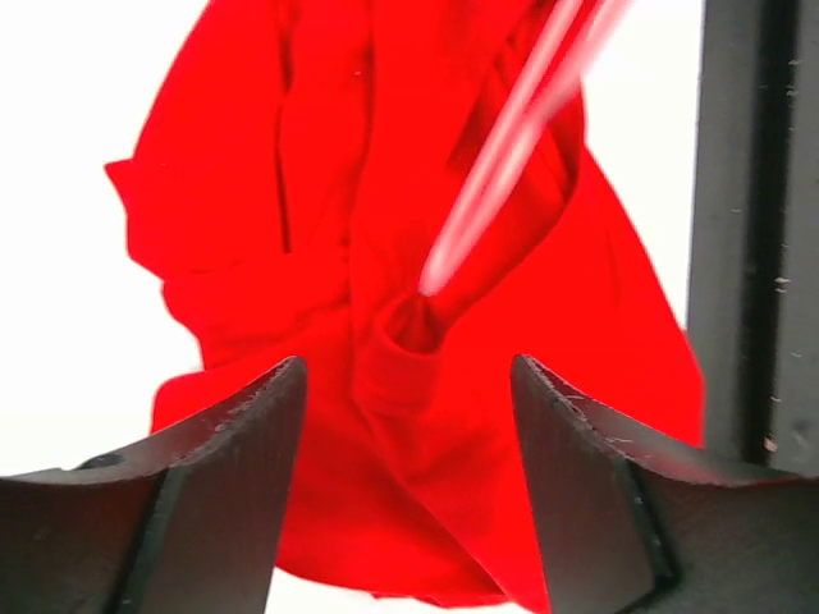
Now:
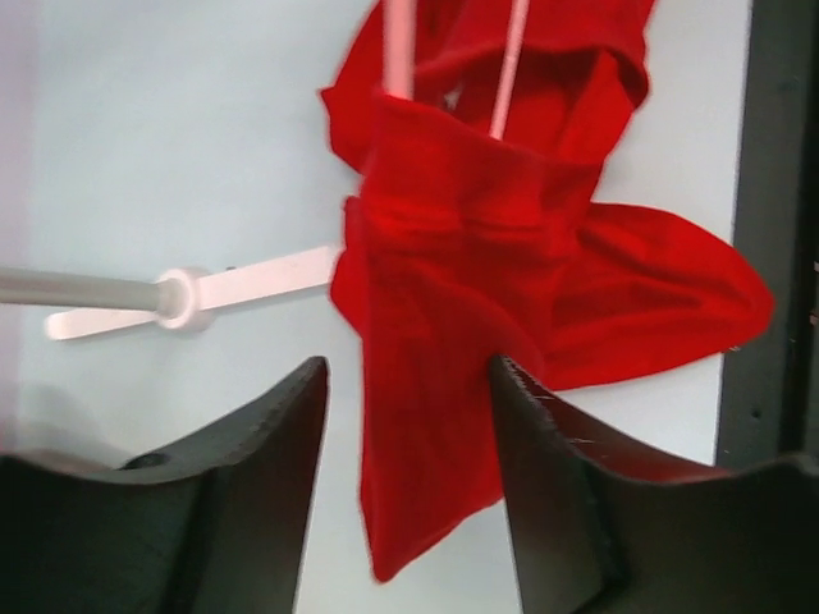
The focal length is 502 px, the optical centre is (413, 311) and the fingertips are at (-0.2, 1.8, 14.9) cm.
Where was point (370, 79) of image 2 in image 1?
[202, 143]
